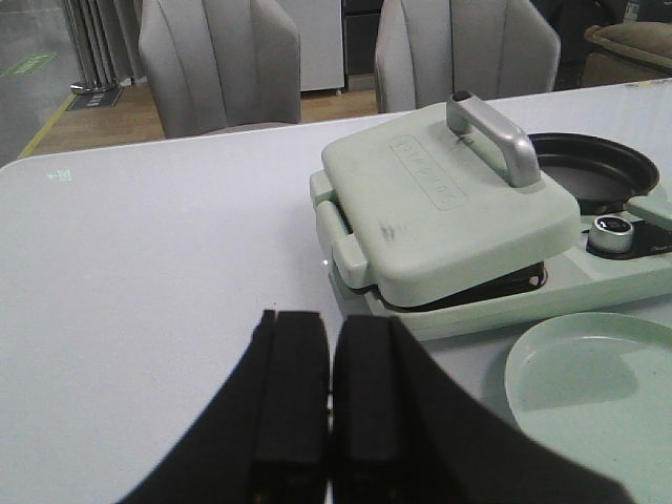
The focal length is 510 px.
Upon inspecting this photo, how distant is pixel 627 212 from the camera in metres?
0.499

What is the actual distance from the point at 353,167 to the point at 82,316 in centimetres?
30.0

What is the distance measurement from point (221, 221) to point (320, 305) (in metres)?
0.211

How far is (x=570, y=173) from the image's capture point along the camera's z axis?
582mm

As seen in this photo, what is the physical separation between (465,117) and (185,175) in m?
0.443

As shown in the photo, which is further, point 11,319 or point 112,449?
point 11,319

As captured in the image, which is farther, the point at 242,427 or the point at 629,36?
the point at 629,36

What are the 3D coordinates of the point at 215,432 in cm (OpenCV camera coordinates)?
(-1.7, 2.9, 7.3)

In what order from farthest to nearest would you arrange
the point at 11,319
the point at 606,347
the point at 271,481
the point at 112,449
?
the point at 11,319, the point at 606,347, the point at 112,449, the point at 271,481

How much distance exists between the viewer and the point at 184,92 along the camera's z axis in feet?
5.186

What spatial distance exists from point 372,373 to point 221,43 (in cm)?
169.3

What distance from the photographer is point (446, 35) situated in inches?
53.81

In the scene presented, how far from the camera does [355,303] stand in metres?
0.488

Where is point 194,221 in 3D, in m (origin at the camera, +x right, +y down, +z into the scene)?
(-0.178, -0.010, 0.644)

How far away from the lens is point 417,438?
0.246 ft

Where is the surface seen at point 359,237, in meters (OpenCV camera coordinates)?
(0.019, 0.008, 0.431)

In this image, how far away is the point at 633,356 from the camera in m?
0.414

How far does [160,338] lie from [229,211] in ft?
0.746

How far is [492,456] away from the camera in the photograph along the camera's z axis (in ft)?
0.213

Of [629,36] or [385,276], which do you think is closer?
[385,276]

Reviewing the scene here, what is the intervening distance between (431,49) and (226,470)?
4.630 feet

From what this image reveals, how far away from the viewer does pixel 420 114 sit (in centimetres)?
56.0

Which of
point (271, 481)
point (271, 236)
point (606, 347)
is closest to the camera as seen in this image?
point (271, 481)
